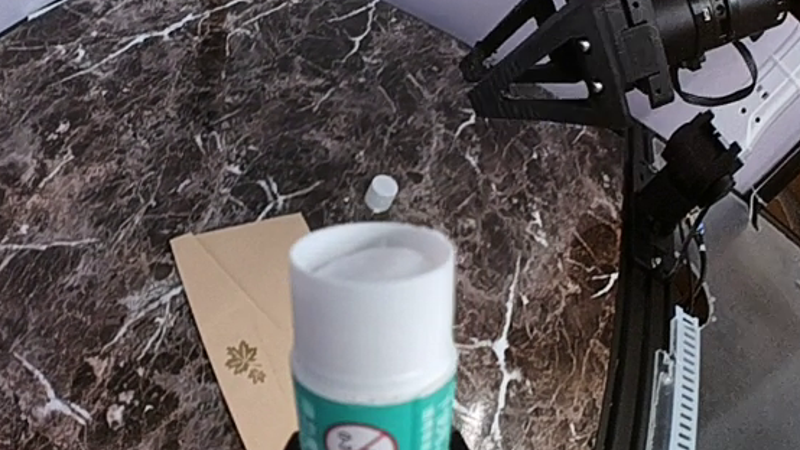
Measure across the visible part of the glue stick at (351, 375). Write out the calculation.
Physical size ≈ 2.1 cm
Opposite edges: (293, 377), (455, 374)
Size in pixels = √((455 - 293)² + (377 - 374)²) = 162 px
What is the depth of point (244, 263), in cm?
35.4
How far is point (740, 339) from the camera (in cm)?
46.2
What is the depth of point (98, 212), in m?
0.348
